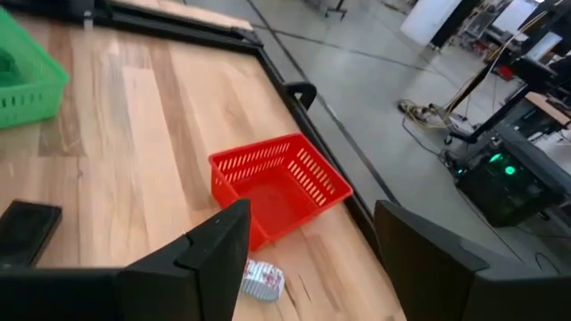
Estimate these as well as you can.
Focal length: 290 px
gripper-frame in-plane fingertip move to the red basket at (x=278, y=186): 2.0 centimeters to the left and 11.8 centimeters down
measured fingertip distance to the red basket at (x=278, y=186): 29.2 centimeters
